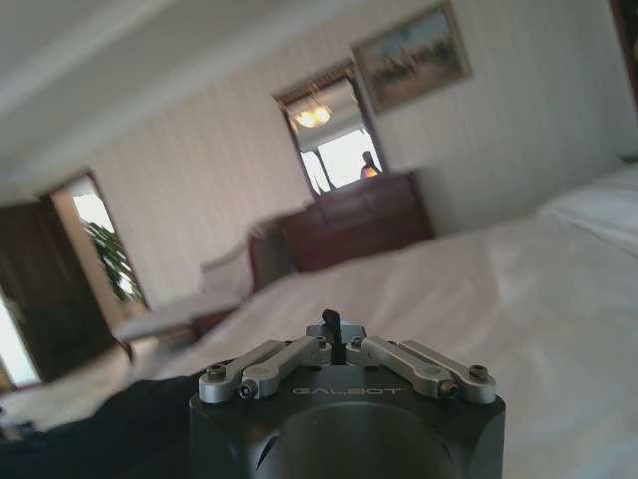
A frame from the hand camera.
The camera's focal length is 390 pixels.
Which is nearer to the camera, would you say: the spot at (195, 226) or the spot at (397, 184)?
the spot at (397, 184)
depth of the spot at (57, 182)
4.22m
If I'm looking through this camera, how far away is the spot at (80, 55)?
2.70m
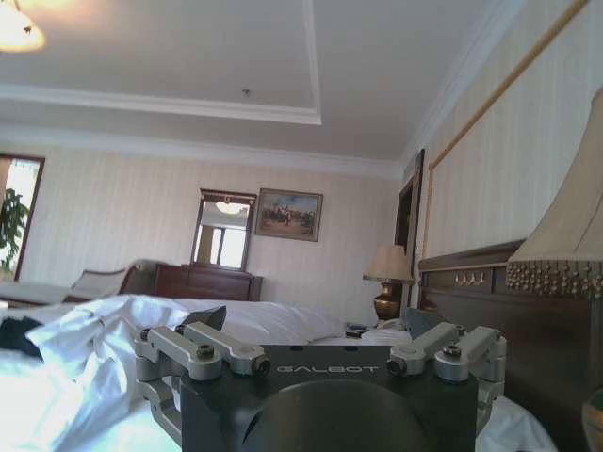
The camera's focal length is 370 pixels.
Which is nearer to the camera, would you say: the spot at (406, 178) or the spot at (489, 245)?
the spot at (489, 245)
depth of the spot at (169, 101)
3.72m
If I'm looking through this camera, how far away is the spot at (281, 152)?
4.55m
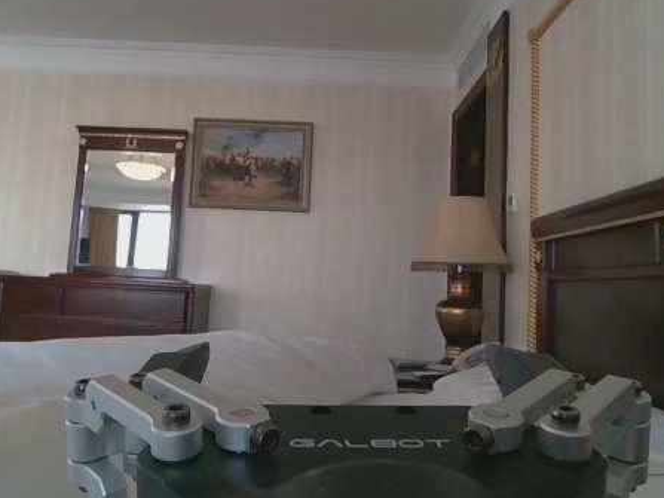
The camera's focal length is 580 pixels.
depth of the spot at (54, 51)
3.73m
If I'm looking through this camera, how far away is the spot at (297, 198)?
3.70m
